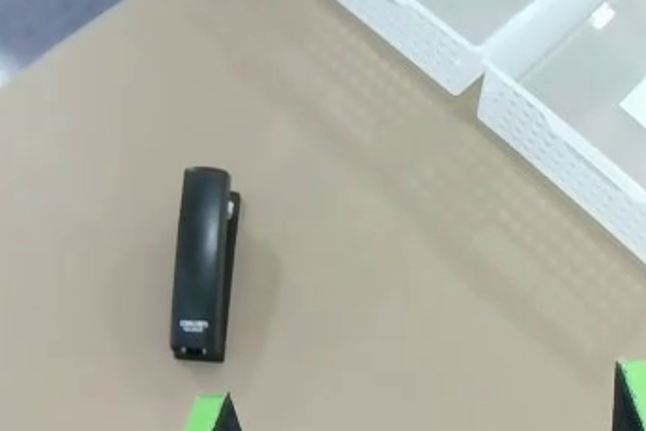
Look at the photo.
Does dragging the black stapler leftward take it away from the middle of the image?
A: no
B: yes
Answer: B
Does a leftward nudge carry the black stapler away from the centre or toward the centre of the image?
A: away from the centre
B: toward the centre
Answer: A
